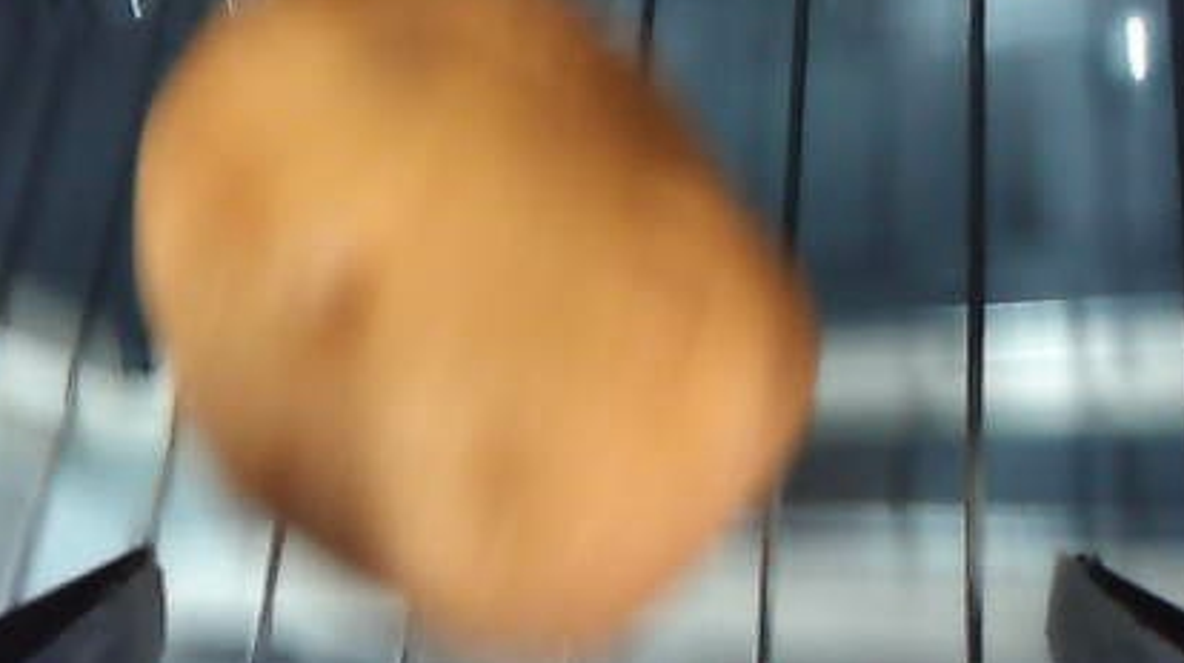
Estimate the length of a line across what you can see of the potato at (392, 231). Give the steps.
Real size: about 6.7 cm
Endpoints: (204, 29), (699, 560)
Size in pixels = sqrt((699 - 204)^2 + (560 - 29)^2) = 726 px
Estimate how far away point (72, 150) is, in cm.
22.2
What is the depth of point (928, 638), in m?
0.215
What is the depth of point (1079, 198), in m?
0.220
